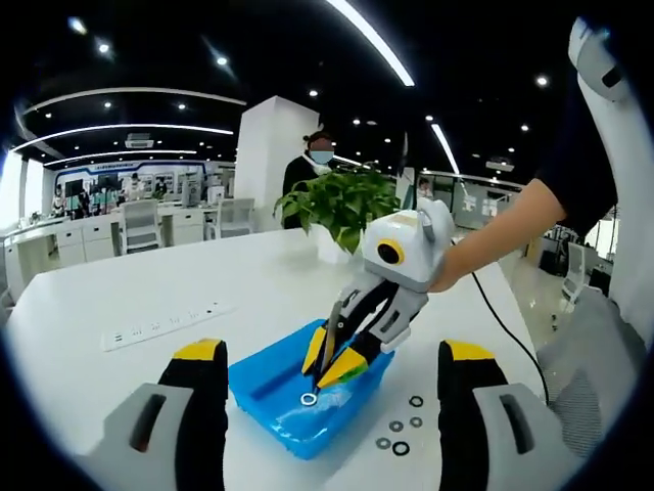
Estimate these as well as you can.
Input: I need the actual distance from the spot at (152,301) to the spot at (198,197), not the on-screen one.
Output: 3.12 m
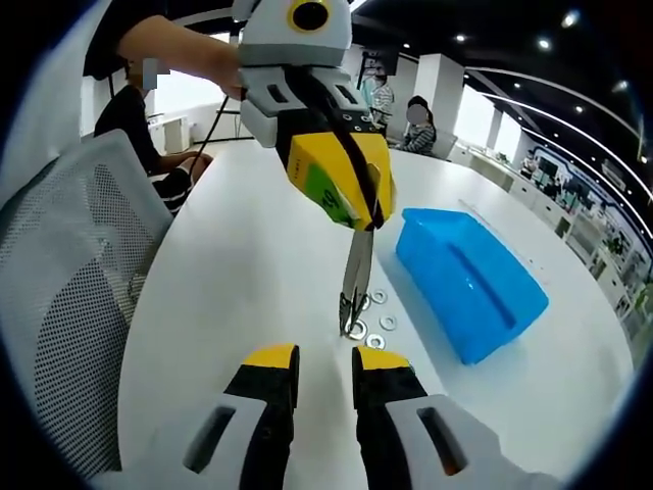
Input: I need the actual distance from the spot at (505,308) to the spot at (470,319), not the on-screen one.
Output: 0.11 m
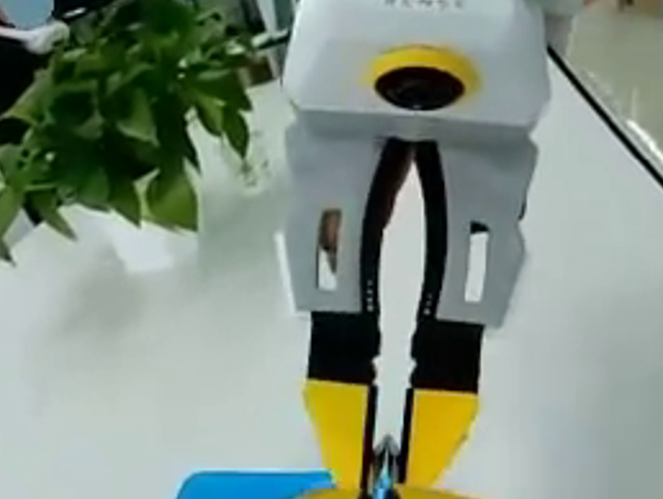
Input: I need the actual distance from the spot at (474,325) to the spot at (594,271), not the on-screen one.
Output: 0.31 m
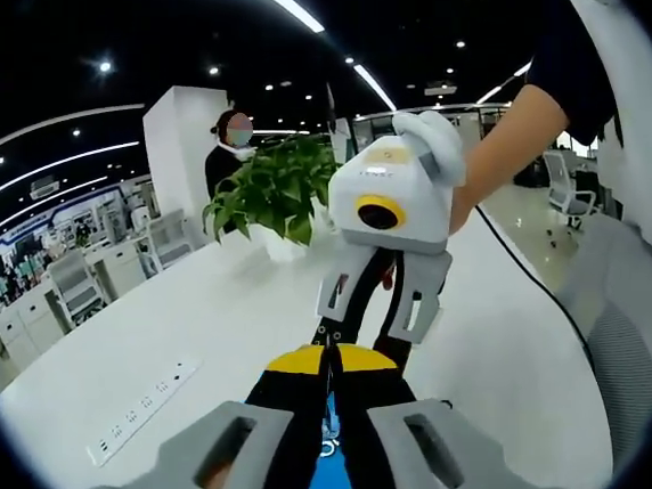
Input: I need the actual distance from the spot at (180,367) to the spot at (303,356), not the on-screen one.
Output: 0.36 m
